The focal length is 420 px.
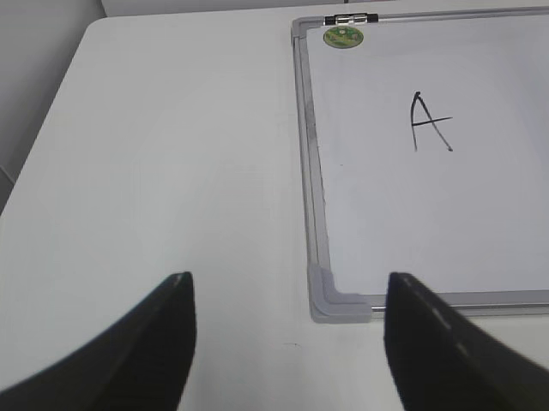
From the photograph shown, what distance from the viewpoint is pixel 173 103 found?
1.743 feet

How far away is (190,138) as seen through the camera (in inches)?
19.28

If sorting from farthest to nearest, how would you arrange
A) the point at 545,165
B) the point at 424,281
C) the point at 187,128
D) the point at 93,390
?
the point at 187,128
the point at 545,165
the point at 424,281
the point at 93,390

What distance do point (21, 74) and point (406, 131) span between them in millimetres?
488

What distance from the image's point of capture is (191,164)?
46.4 cm

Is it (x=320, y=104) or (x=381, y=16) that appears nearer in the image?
(x=320, y=104)

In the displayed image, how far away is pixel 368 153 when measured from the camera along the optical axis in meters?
0.456

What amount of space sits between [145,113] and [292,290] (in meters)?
0.296

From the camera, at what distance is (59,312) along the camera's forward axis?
14.32 inches

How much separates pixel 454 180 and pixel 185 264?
27.7 cm

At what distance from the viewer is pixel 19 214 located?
1.419 feet

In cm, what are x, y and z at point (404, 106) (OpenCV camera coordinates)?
(15.3, -10.0, 49.9)

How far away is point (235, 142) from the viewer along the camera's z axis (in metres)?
0.482

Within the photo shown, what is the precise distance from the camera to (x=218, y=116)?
1.680 ft

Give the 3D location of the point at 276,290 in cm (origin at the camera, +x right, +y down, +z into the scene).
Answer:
(0.2, 8.6, 36.7)

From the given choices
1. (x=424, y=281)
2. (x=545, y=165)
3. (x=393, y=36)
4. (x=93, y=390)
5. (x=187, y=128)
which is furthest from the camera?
(x=393, y=36)

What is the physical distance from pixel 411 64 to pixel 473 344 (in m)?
0.524

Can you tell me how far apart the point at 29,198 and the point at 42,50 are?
0.259 meters

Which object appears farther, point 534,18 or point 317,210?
point 534,18

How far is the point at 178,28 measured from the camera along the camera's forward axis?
0.639 meters

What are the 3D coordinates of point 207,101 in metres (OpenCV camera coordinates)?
(-0.084, -0.113, 0.529)

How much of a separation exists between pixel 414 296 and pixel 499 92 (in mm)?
489
